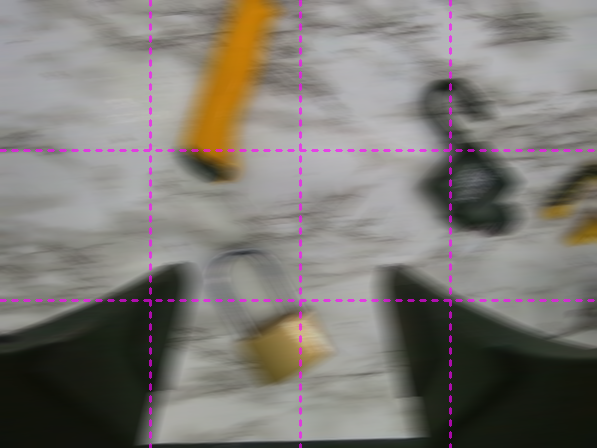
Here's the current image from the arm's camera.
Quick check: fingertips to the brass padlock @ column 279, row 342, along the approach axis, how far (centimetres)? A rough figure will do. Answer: 3 centimeters
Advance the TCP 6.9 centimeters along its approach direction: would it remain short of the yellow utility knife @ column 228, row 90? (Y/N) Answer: Y
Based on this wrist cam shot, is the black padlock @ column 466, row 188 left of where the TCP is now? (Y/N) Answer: N
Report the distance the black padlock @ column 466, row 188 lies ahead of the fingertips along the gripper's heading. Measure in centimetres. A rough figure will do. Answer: 12 centimeters
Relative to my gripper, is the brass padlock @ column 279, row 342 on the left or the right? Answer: Left
